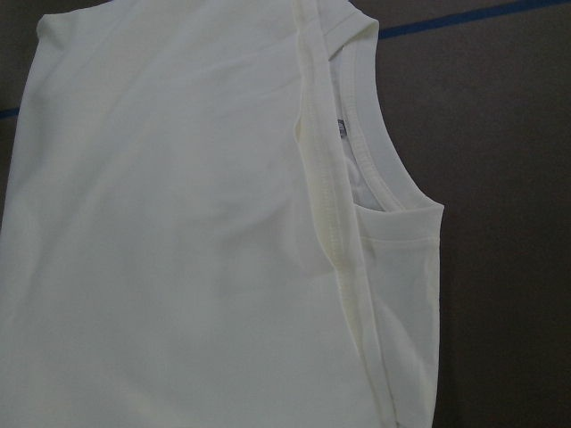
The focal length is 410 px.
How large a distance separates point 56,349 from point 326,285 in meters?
0.21

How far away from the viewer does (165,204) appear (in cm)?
33.2

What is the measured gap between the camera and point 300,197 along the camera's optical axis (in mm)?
301

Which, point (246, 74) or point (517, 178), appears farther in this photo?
point (246, 74)

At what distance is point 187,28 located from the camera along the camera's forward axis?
0.40 m

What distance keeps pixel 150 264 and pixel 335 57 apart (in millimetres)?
223

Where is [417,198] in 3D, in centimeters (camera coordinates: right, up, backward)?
(8.9, 1.0, -27.9)

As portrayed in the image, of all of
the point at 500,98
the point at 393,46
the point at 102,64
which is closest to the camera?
the point at 500,98

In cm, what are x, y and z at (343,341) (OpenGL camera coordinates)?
(3.6, -8.0, -25.7)

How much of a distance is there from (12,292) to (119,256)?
10.0cm

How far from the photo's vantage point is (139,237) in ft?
1.07

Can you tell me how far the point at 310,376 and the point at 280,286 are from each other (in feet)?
0.20

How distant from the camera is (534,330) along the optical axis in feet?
0.77

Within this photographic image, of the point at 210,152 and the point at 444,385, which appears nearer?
the point at 444,385

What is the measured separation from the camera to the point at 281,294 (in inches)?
10.99

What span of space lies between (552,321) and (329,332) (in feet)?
0.42

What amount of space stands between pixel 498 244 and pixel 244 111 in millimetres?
216

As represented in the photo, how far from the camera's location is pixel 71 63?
0.42m

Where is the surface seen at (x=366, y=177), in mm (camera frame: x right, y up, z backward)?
(57, 25, -296)

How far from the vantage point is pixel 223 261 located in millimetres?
300

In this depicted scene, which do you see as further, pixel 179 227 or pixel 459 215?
pixel 179 227

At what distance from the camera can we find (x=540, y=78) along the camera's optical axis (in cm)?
28.9

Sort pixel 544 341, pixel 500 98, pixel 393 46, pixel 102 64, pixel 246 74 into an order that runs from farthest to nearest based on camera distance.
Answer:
1. pixel 102 64
2. pixel 246 74
3. pixel 393 46
4. pixel 500 98
5. pixel 544 341
